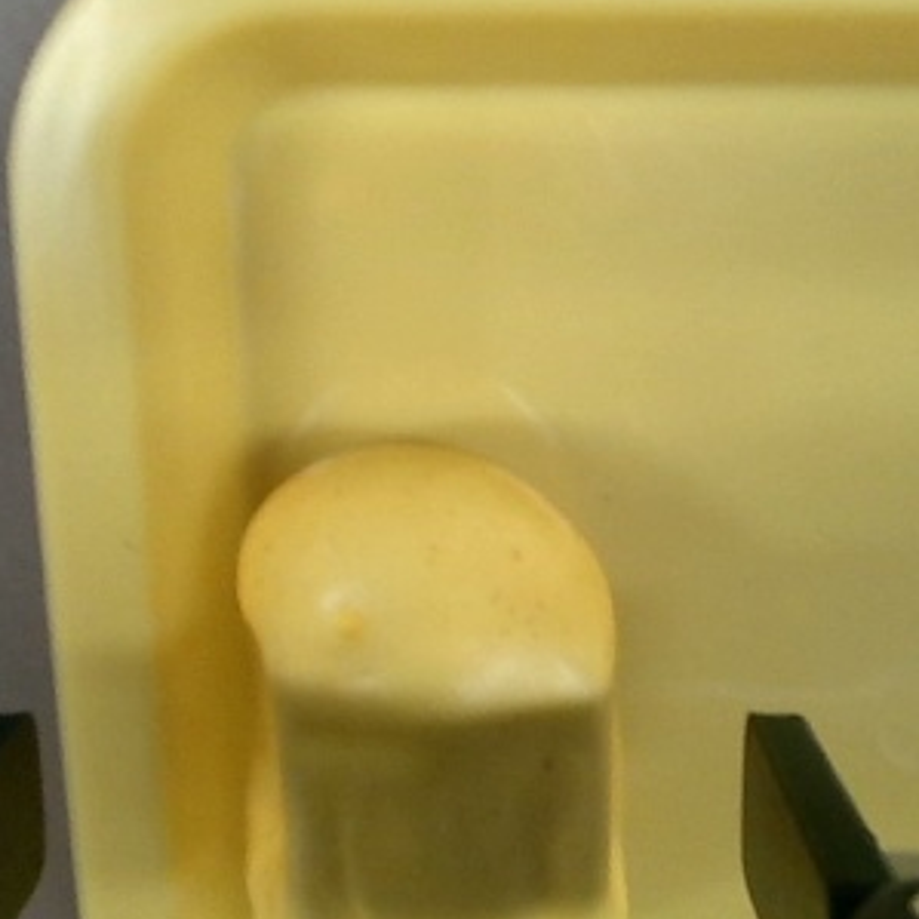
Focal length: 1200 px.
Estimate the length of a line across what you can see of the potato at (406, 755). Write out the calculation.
True size ≈ 5.3 cm
Endpoints: (256, 761), (612, 748)
Size in pixels = √((612 - 256)² + (761 - 748)²) = 356 px
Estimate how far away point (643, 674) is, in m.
0.197
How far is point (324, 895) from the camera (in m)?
0.172
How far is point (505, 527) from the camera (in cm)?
16.5
